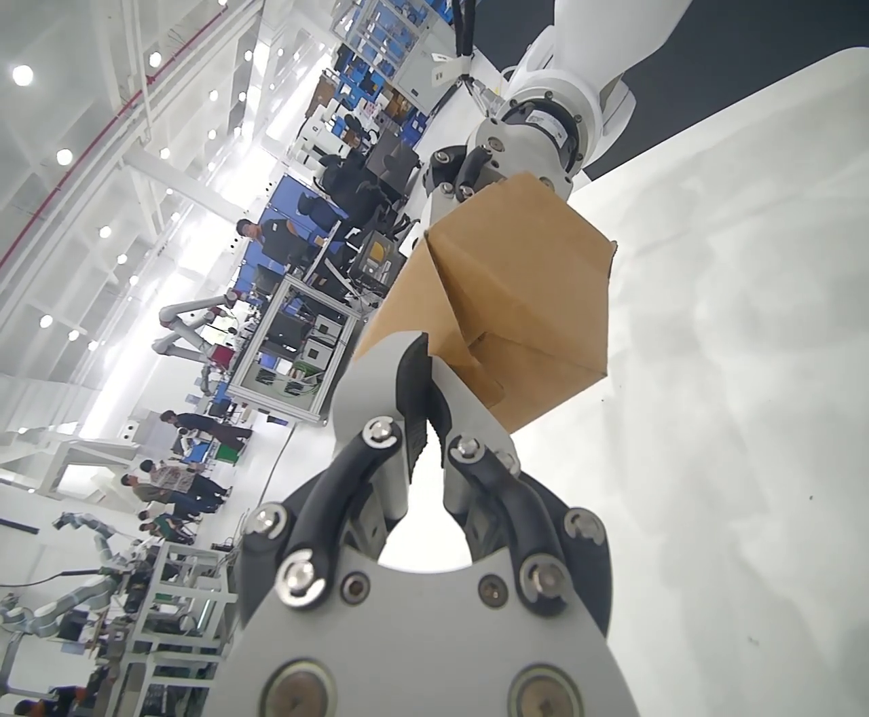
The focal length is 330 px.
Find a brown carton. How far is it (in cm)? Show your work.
Position in the image: (505, 287)
Edge pixels: (416, 248), (606, 363)
Span in pixels = sqrt((606 - 416)^2 + (363 - 248)^2) = 222 px
Actual span: about 8.4 cm
Depth = focal length * actual span / span in pixels = 330 * 8.4 / 222 = 12.5 cm
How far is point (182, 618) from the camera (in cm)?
279.6
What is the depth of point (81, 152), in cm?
410.8
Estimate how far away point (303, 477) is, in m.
2.859
